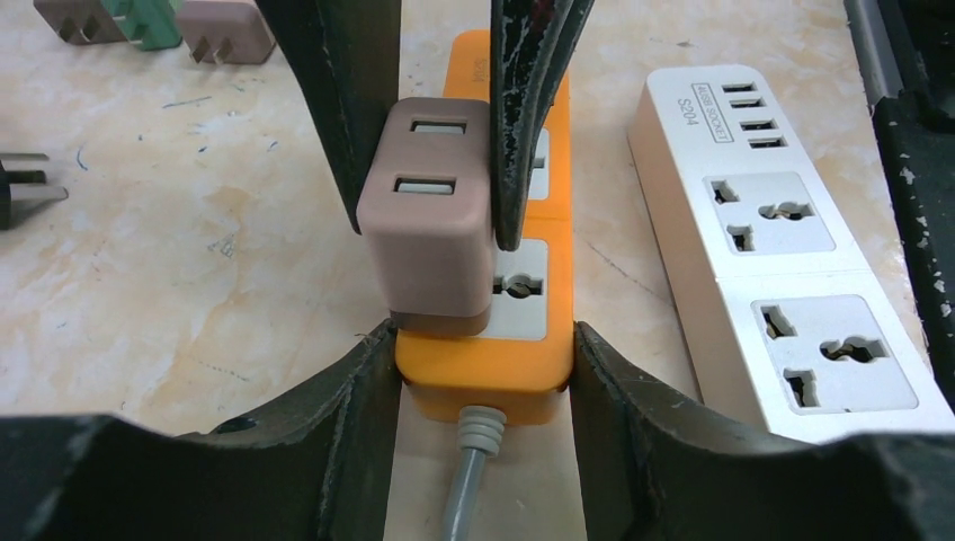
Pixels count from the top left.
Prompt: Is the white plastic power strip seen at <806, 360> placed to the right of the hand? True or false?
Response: True.

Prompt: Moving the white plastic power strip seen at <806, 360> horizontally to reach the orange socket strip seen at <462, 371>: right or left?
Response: Left.

